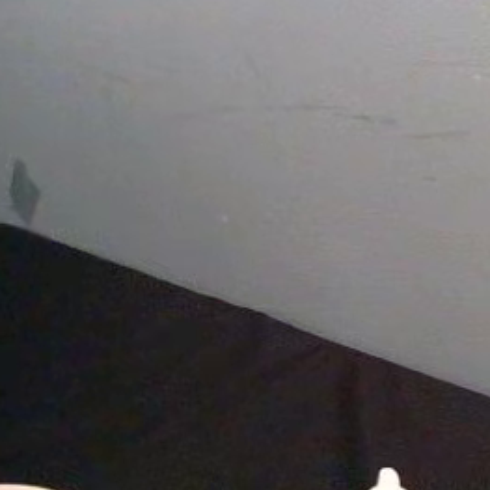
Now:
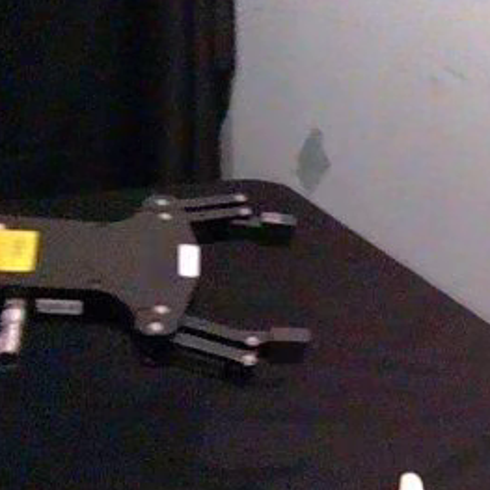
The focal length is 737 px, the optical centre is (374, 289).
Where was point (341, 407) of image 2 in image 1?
[60, 398]
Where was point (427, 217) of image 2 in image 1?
[133, 215]
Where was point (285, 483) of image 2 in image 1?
[2, 474]
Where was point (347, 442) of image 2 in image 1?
[65, 426]
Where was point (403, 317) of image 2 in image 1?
[123, 310]
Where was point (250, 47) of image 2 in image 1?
out of view
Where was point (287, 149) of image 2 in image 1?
out of view
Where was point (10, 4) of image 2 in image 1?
out of view
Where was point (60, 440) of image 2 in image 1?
out of view
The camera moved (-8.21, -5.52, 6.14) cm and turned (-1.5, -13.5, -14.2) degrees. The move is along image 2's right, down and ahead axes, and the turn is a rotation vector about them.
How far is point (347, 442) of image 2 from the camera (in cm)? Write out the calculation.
In image 1: (65, 426)
Lens distortion: small
Without the rotation = (65, 426) rotated by (1.5, 13.5, 14.2) degrees = (234, 344)
Parallax in x = 234 − 347 = -113 px
Pixels from centre = 234 − 374 = -140 px
Depth = (focal length × move right − pixels from centre × move ahead) ÷ parallax = (737 × (-8.21) − (-140) × 6.14) ÷ (-113) = (-6050.77 − (-859.6)) ÷ (-113) = -5191.17 ÷ (-113) = 45.9 cm
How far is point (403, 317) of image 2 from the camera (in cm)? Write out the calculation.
In image 1: (123, 310)
Lens distortion: small
Without the rotation = (123, 310) rotated by (1.5, 13.5, 14.2) degrees = (308, 252)
Parallax in x = 308 − 403 = -95 px
Pixels from centre = 308 − 374 = -66 px
Depth = (focal length × move right − pixels from centre × move ahead) ÷ parallax = (737 × (-8.21) − (-66) × 6.14) ÷ (-95) = (-6050.77 − (-405.24)) ÷ (-95) = -5645.53 ÷ (-95) = 59.4 cm
